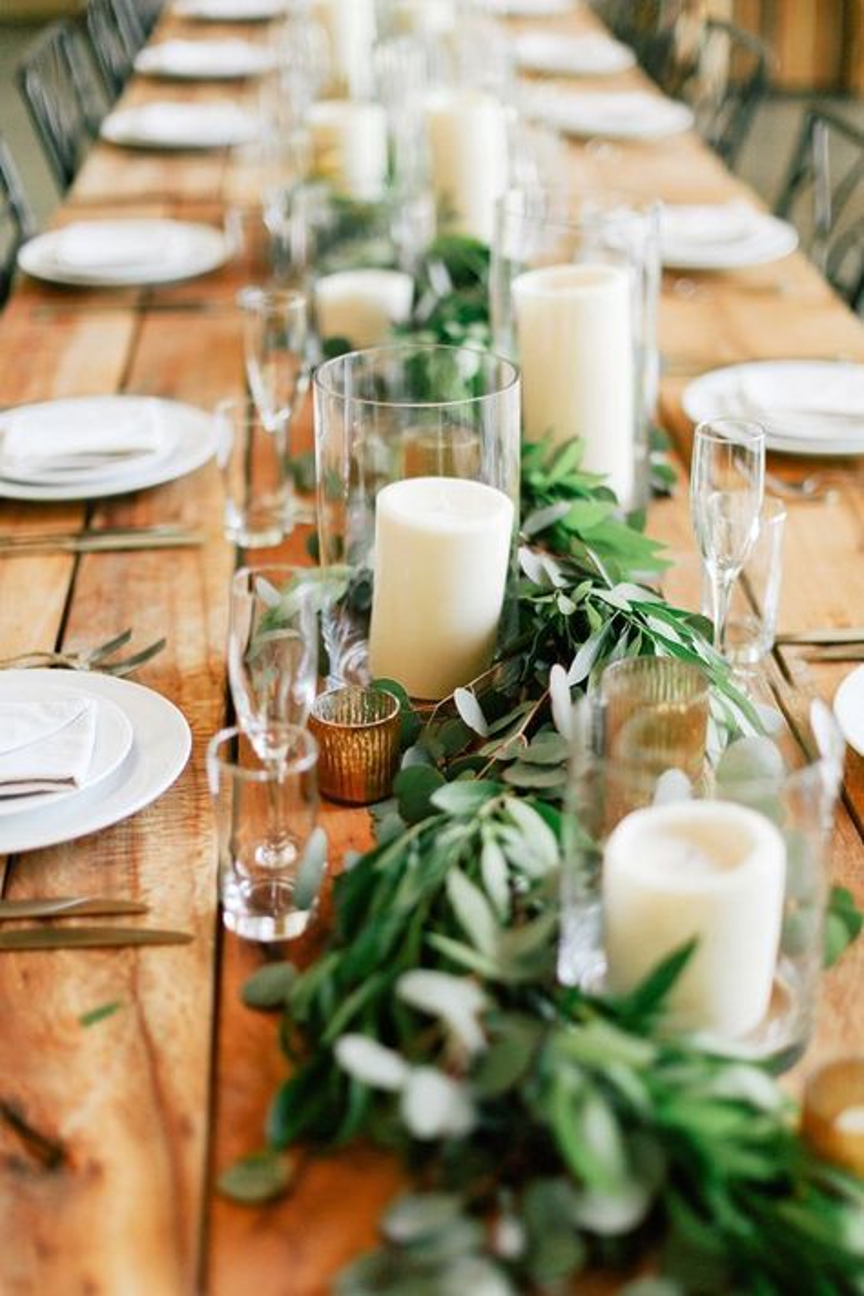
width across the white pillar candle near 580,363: 10 cm
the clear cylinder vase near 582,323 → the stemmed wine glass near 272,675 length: 54 cm
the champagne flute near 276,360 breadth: 5 cm
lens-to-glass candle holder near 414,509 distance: 194 cm
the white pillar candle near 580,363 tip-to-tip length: 21 cm
